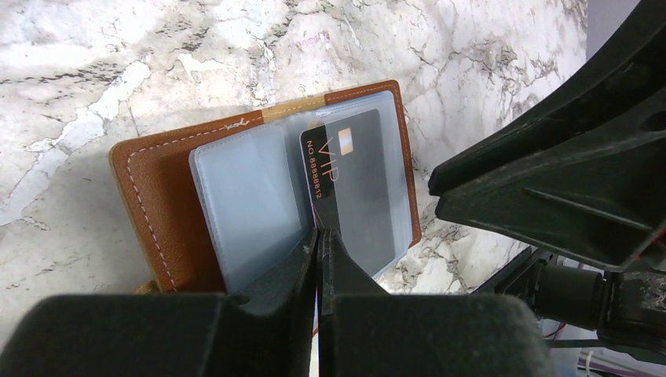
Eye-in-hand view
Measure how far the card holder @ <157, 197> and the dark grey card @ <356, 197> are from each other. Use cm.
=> approx 8.7 cm
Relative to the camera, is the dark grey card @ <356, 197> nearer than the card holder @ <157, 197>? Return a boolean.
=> false
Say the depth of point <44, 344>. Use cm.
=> Point <44, 344> sits about 3.1 cm away.
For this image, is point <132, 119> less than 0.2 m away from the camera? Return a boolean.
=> true
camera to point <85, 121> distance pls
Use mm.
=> 103 mm.
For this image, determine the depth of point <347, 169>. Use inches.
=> Estimated at 6.2 in.
